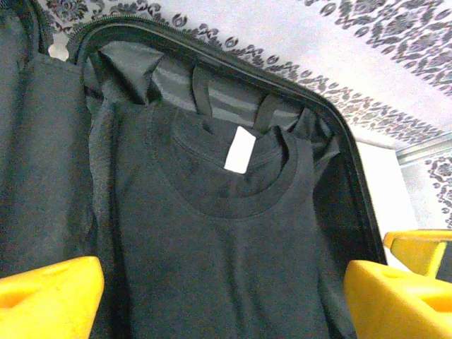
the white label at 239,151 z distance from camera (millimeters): 295
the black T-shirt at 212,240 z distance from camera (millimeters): 258
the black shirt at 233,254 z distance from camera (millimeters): 264
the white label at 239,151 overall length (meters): 0.047
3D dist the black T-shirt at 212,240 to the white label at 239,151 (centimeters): 9.7
